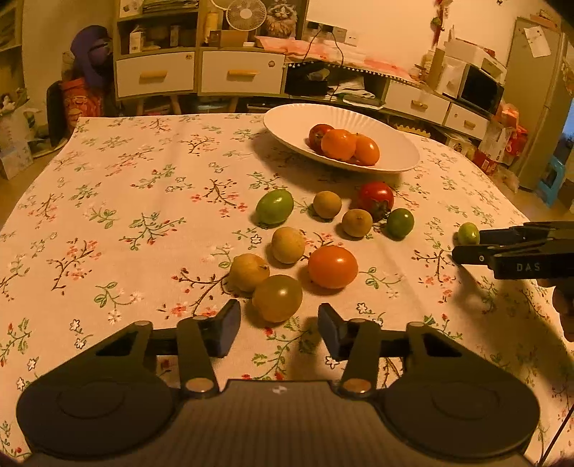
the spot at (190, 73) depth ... 941 millimetres
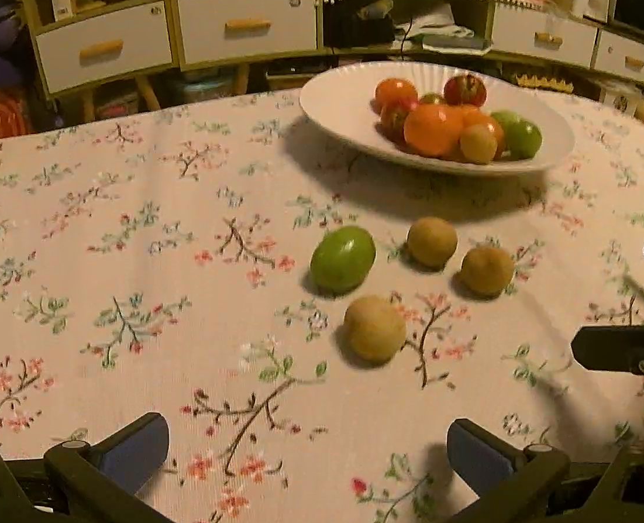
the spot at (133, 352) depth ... 185 millimetres
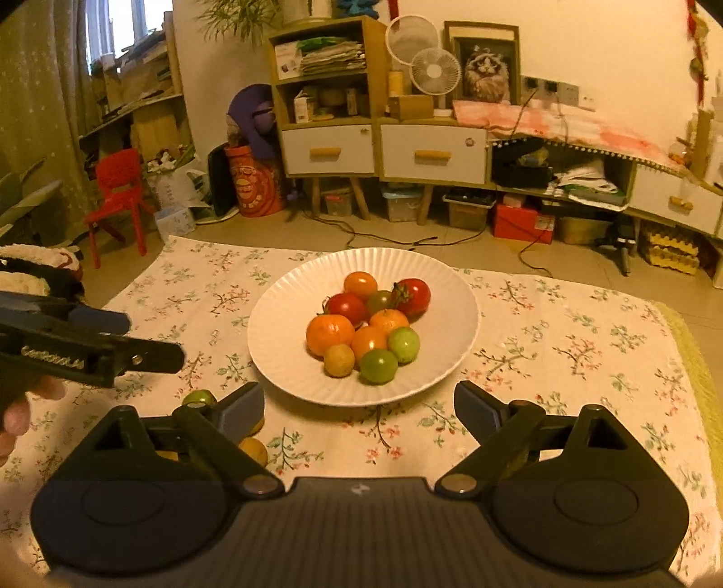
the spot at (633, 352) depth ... 264 millimetres
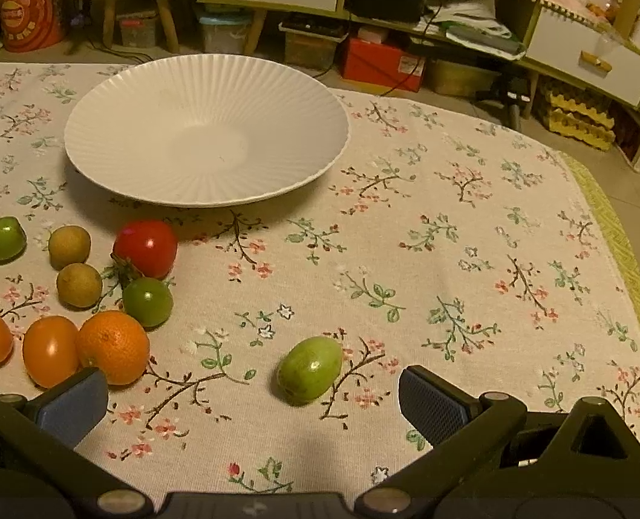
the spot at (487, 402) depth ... 93 millimetres
